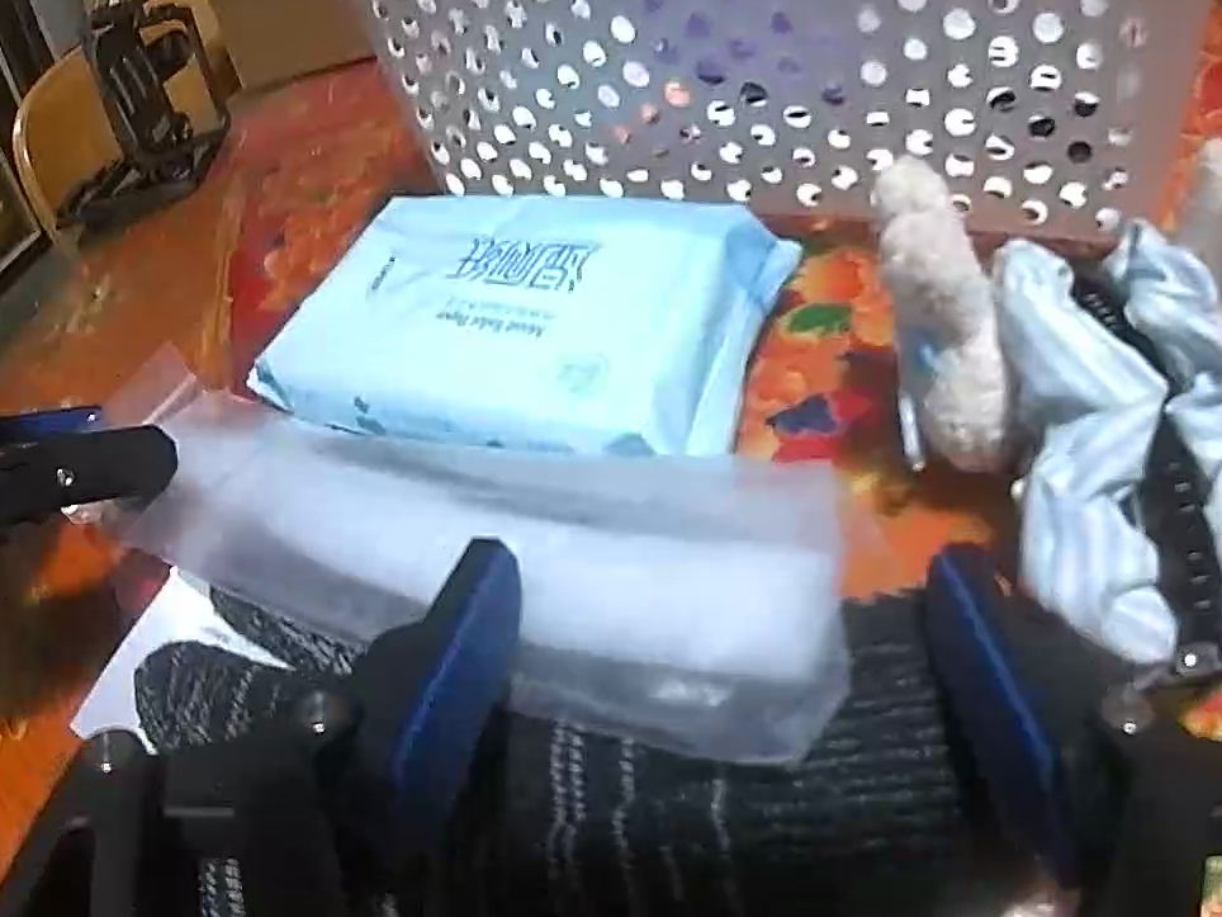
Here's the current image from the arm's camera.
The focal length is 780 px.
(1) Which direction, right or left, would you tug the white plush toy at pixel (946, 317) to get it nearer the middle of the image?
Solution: Left
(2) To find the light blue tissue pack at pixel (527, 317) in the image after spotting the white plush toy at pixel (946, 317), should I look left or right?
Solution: Left
